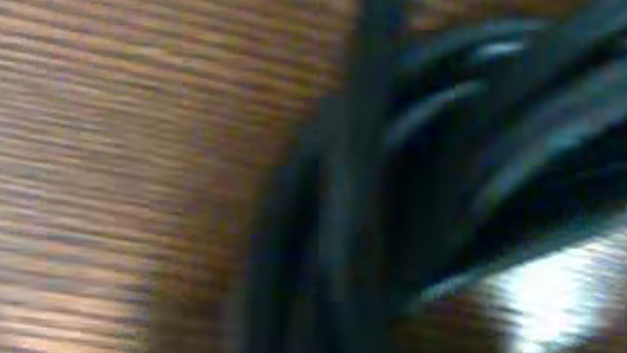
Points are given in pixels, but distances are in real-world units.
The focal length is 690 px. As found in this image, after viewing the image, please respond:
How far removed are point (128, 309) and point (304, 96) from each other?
0.038 metres

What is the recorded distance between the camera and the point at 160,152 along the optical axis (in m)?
0.089

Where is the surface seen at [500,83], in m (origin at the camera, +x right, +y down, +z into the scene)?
(0.021, -0.010, 0.076)

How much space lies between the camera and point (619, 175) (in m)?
0.072

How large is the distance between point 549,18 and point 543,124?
0.024m

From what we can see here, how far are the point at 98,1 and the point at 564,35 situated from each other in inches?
2.13

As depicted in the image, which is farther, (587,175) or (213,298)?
(213,298)

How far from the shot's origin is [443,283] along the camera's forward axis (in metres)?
0.076

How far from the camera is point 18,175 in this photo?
0.288 feet

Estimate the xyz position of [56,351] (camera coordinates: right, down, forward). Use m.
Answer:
(-0.036, 0.024, 0.095)

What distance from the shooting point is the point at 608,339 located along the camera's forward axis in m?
0.104

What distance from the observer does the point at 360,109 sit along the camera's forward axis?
2.83 inches

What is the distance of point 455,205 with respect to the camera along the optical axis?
0.074m

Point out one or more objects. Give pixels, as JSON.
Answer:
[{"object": "cables", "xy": [596, 105]}]

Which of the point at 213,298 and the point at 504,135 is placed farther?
the point at 213,298

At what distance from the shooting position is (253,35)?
8.7 cm
